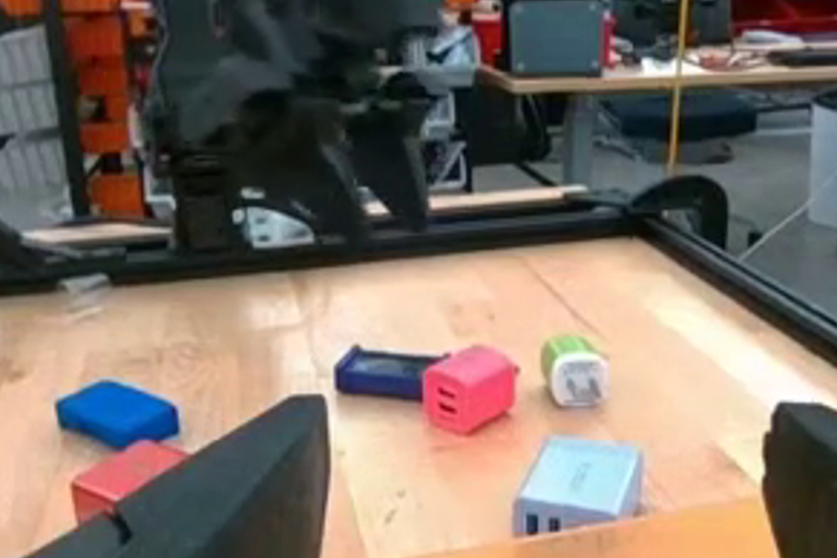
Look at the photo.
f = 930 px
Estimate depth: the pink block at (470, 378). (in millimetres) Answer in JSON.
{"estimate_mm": 476}
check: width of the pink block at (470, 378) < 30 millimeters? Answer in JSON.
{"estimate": false}
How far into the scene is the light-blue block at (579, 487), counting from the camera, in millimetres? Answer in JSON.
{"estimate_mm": 389}
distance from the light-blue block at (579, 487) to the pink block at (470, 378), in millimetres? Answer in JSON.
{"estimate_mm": 104}
